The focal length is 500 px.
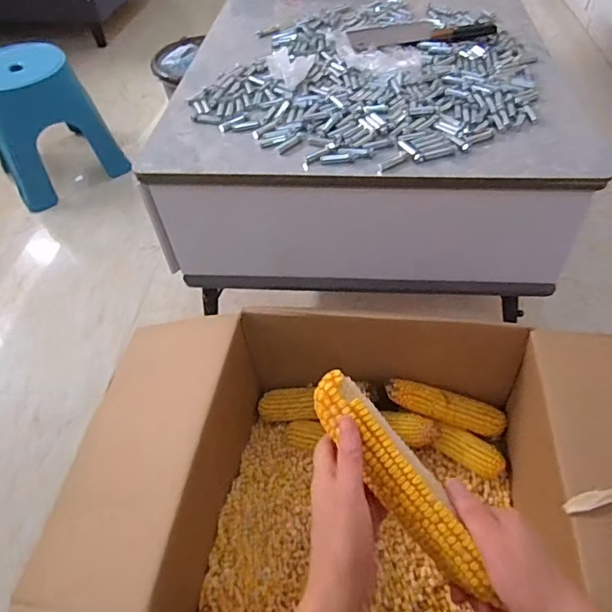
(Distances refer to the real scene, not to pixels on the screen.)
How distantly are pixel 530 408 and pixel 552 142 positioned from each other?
0.41m

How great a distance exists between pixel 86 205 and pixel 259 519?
1.02 meters

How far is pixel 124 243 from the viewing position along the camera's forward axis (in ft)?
4.38

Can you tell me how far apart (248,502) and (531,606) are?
55.1 cm

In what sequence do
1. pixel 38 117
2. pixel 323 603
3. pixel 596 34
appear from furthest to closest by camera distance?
pixel 596 34, pixel 38 117, pixel 323 603

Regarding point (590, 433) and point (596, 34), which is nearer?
point (590, 433)

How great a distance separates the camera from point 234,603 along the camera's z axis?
76.2cm

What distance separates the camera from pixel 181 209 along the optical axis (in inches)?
32.03

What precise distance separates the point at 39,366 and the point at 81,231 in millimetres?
422

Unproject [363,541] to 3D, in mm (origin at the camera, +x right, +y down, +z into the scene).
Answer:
(42, 160, 379)

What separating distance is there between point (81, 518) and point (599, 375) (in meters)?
0.73

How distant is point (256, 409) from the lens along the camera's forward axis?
3.193 ft

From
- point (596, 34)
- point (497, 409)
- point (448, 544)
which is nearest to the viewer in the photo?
point (448, 544)

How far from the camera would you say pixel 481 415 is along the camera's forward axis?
0.89 metres

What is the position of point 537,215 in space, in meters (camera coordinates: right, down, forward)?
(0.354, -0.141, 0.730)

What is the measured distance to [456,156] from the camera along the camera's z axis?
0.70 meters

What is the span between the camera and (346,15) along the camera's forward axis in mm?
1034

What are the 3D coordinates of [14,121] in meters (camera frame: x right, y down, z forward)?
(-0.764, -0.495, 1.315)

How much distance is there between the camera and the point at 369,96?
0.80 m

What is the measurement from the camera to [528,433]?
2.588 feet

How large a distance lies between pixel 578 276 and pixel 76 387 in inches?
44.76

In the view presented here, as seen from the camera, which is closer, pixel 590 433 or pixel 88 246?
pixel 590 433

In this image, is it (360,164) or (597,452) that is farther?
(360,164)
